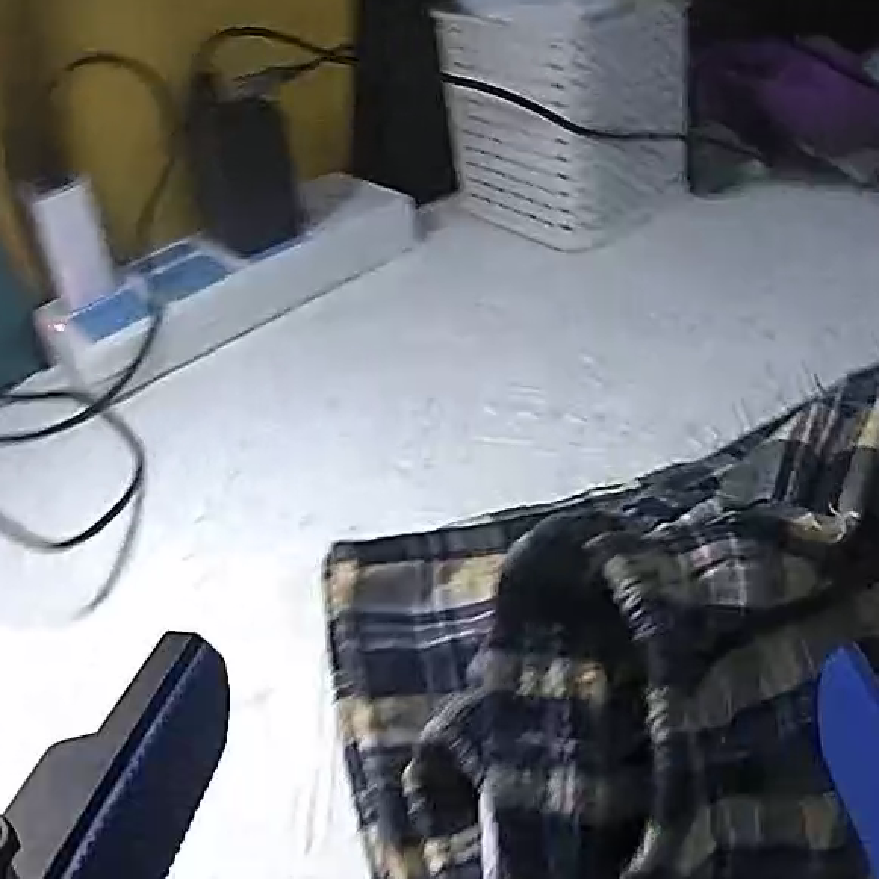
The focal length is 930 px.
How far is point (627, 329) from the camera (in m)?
0.391
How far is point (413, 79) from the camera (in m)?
0.447
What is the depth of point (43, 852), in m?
0.068
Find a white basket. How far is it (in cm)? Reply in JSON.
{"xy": [611, 71], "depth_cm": 40.2}
